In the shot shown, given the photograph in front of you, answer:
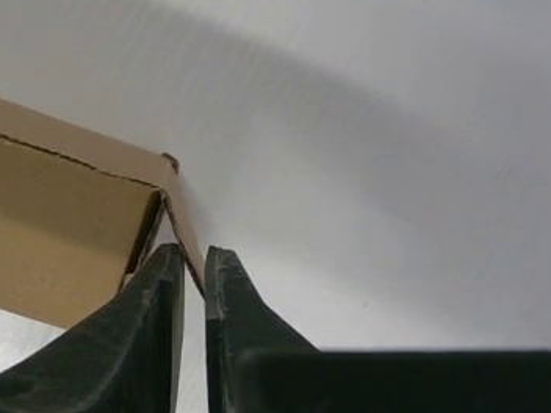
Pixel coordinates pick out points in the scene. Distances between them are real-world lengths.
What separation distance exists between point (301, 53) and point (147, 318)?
188 mm

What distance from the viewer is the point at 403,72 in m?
0.276

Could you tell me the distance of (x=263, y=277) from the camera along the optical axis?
0.899 feet

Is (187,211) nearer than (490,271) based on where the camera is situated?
Yes

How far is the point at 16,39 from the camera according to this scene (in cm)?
25.0

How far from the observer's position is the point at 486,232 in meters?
0.287

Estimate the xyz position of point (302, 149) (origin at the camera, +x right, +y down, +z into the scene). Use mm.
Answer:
(10, -23, 272)

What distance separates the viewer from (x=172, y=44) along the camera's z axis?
0.852ft

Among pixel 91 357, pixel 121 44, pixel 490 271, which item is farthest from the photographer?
pixel 490 271

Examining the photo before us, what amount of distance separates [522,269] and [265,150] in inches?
4.67

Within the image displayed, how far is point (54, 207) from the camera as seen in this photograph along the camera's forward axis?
16.4 centimetres

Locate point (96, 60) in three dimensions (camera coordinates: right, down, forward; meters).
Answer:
(-0.069, -0.057, 0.256)

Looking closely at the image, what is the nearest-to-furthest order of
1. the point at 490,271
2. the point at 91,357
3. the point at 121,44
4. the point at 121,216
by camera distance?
the point at 91,357, the point at 121,216, the point at 121,44, the point at 490,271

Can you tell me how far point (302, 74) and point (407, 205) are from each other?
0.068m

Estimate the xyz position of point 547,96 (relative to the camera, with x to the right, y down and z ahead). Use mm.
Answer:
(111, -46, 286)

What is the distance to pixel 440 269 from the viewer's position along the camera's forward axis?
286 millimetres

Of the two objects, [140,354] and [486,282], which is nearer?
[140,354]

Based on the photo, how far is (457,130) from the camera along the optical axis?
0.281m

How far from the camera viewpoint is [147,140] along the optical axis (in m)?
0.263

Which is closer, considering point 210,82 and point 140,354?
point 140,354

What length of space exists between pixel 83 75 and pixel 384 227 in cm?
13.4

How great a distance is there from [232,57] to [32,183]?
0.402 ft

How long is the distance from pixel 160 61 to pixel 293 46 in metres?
0.053
